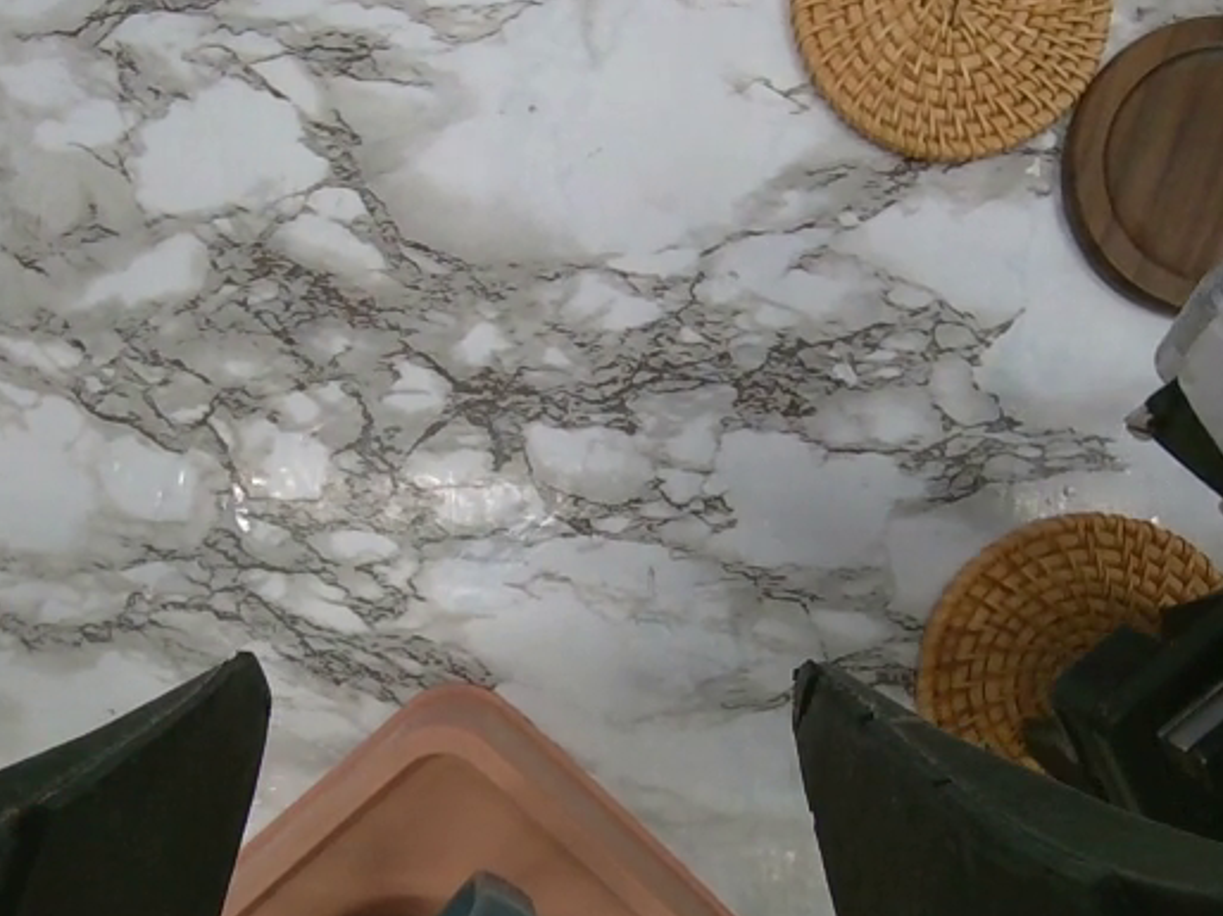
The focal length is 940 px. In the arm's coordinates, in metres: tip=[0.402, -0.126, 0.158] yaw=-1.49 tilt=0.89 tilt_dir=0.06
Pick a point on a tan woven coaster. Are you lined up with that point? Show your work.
Tan woven coaster: pixel (938, 70)
Where the gripper would land, going straight down: (537, 633)
Gap right in the image: about 0.122 m
Gap up in the image: about 0.169 m
Image right, in the arm's axes = (cos(yaw), sin(yaw)) = (cos(-1.49), sin(-1.49)) = (0.081, -0.997)
Image up, in the arm's axes = (-sin(yaw), cos(yaw)) = (0.997, 0.081)
Move = gap right * image right + gap up * image up = 0.122 * (0.081, -0.997) + 0.169 * (0.997, 0.081) = (0.178, -0.108) m
New position = tip + move = (0.402, -0.126) + (0.178, -0.108) = (0.580, -0.234) m
Distance to move = sqrt(0.178^2 + (-0.108)^2) = 0.208 m
Lined up (within 0.02 m)? 0.208 >= 0.02, so no
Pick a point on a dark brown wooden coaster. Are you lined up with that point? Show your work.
Dark brown wooden coaster: pixel (1193, 141)
Where the gripper would land, going straight down: (537, 633)
Gap right in the image: about 0.200 m
Gap up in the image: about 0.147 m
Image right, in the arm's axes = (cos(yaw), sin(yaw)) = (cos(-1.49), sin(-1.49)) = (0.081, -0.997)
Image up, in the arm's axes = (-sin(yaw), cos(yaw)) = (0.997, 0.081)
Move = gap right * image right + gap up * image up = 0.200 * (0.081, -0.997) + 0.147 * (0.997, 0.081) = (0.163, -0.187) m
New position = tip + move = (0.402, -0.126) + (0.163, -0.187) = (0.565, -0.313) m
Distance to move = sqrt(0.163^2 + (-0.187)^2) = 0.248 m
Lined up (within 0.02 m)? 0.248 >= 0.02, so no
